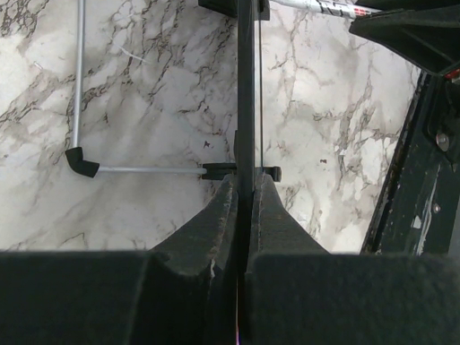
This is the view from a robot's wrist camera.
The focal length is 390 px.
the marker seen at (316, 4) L/R of the jaws: Right
remaining stroke from the gripper tips to the marker seen at (316, 4): 17.5 centimeters
